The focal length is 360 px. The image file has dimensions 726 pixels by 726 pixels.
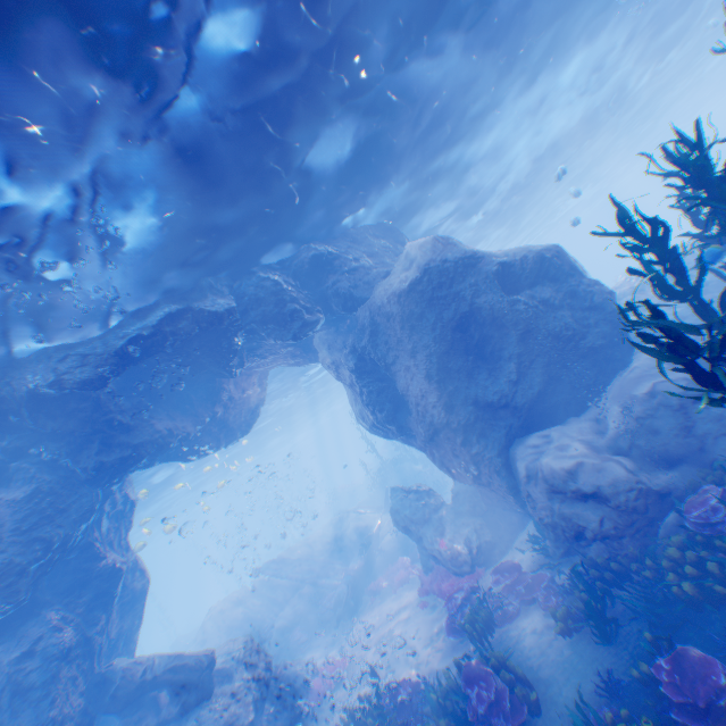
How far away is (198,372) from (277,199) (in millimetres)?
6004

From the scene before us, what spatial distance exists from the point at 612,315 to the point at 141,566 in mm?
18715

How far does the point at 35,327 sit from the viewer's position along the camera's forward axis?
837 cm

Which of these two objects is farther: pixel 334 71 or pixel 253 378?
pixel 253 378

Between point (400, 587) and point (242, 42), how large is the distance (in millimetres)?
20764

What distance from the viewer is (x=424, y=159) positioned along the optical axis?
13.3 m

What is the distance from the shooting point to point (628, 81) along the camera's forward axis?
20591 mm

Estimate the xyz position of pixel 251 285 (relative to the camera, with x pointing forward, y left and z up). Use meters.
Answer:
(11.54, 3.54, 2.46)

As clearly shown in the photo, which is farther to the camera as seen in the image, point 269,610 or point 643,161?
point 643,161

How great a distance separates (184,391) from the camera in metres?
13.1

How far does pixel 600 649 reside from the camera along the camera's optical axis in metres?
7.36

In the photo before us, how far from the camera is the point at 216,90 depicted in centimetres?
659

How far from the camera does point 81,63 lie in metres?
5.11

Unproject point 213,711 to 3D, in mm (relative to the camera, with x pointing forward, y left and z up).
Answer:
(9877, 4071, -9465)

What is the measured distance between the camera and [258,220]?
10246mm

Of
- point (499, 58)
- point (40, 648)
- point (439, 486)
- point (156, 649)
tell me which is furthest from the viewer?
point (156, 649)

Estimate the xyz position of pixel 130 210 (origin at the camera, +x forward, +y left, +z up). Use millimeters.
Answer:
(7463, 4790, 3132)

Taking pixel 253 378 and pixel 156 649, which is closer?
pixel 253 378

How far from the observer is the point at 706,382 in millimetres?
4226

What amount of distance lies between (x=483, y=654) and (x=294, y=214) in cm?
1288

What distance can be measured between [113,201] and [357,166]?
681 centimetres

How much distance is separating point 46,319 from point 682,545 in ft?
47.0

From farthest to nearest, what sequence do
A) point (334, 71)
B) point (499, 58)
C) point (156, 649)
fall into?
point (156, 649)
point (499, 58)
point (334, 71)
